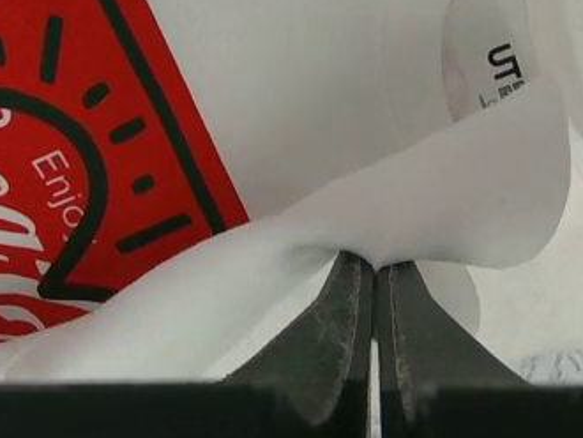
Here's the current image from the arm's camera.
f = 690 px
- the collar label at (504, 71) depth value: 0.267 meters
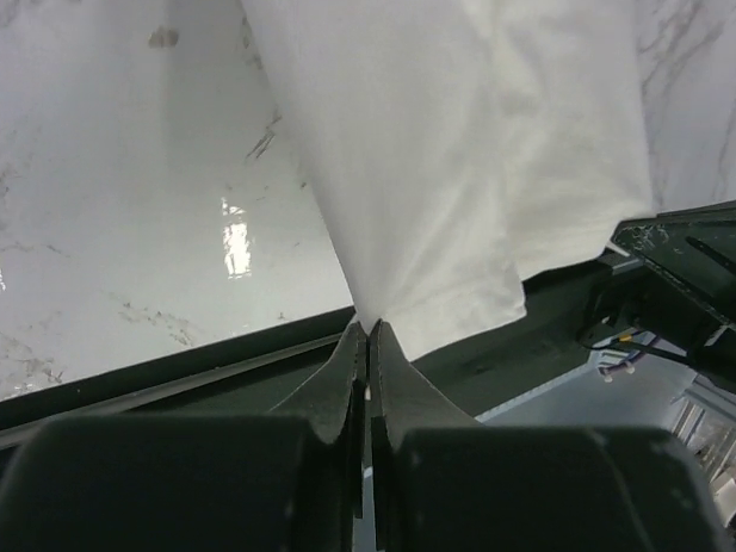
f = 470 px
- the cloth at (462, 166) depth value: 0.226 meters
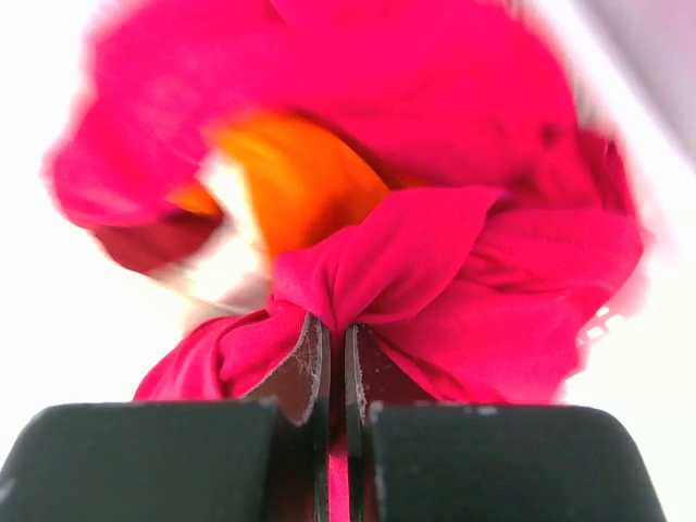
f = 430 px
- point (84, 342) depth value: 0.408 meters
